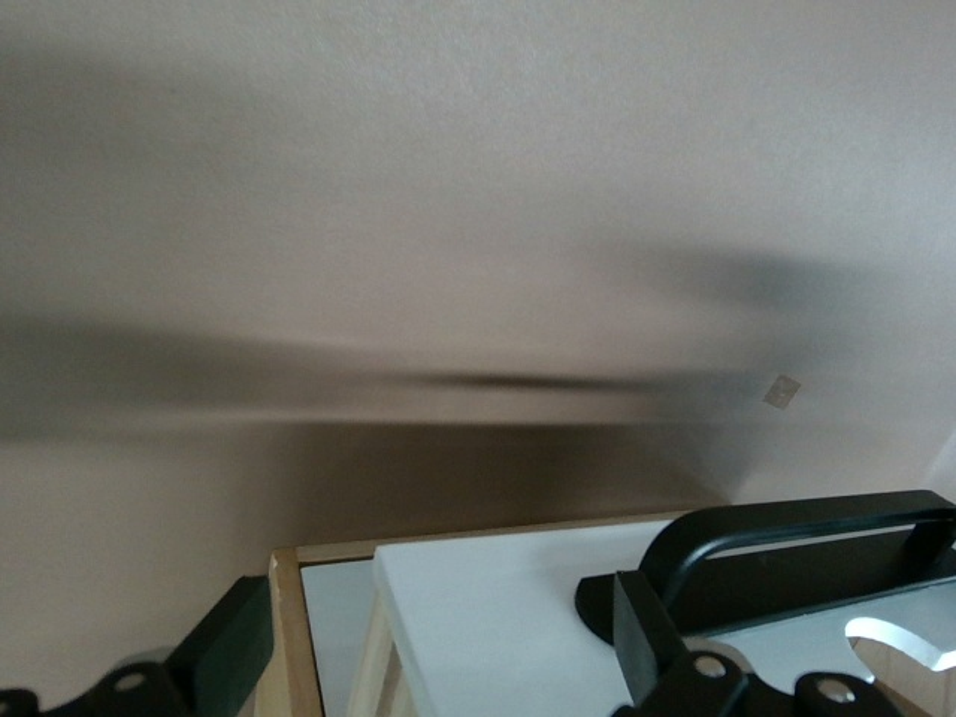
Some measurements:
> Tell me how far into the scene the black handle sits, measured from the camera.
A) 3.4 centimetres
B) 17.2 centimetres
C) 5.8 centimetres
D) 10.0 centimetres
B
